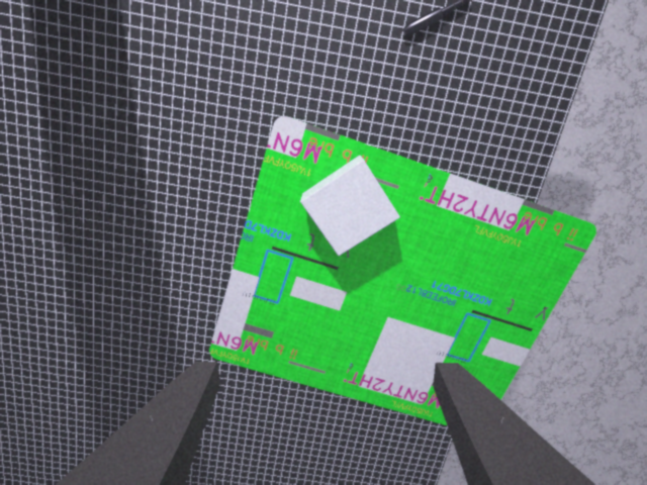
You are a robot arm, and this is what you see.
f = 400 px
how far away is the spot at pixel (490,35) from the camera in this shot 38.3 centimetres
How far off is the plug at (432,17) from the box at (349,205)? 19.1 centimetres
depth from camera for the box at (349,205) 38.9 centimetres
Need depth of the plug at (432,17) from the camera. 36.9 centimetres
